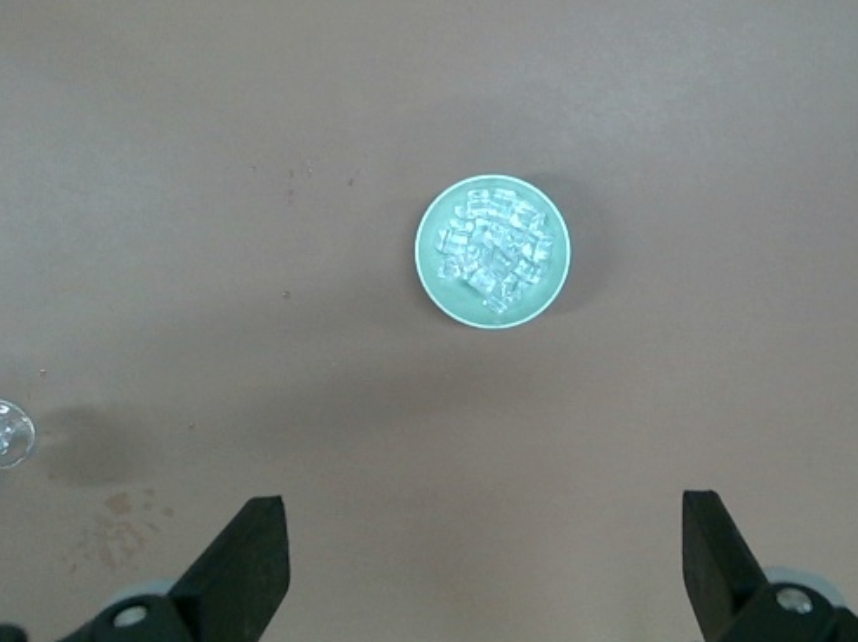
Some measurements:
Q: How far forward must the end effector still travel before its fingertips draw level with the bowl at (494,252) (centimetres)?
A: 45 centimetres in the pointing direction.
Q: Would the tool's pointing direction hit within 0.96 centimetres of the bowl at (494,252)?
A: No.
